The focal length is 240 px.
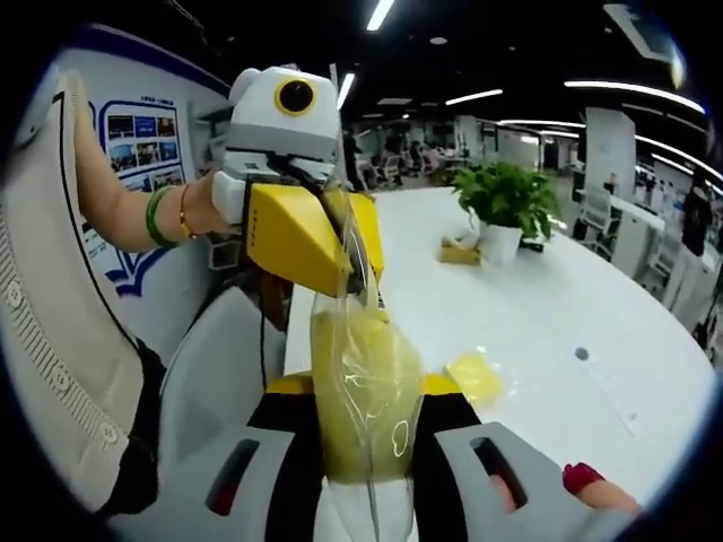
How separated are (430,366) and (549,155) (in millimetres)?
5868

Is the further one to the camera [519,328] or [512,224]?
[512,224]

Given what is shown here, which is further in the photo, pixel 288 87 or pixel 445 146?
pixel 445 146

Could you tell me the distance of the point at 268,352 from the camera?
17.34 inches

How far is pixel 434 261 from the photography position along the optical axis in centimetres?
74.8

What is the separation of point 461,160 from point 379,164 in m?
2.057

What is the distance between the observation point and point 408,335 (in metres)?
0.479

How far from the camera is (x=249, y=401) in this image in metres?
0.342

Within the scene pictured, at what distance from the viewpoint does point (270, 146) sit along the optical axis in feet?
0.438

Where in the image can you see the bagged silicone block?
(365, 390)

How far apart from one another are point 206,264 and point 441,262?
7.261 ft

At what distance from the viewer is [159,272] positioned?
51.93 inches

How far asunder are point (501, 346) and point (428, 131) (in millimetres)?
5942

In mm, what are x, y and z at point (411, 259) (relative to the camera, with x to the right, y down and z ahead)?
(159, -26, 775)

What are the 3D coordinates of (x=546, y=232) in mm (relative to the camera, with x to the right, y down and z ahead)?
(574, -110, 585)

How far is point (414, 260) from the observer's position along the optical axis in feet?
2.518

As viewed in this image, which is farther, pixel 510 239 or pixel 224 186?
pixel 510 239

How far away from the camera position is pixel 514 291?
21.83 inches
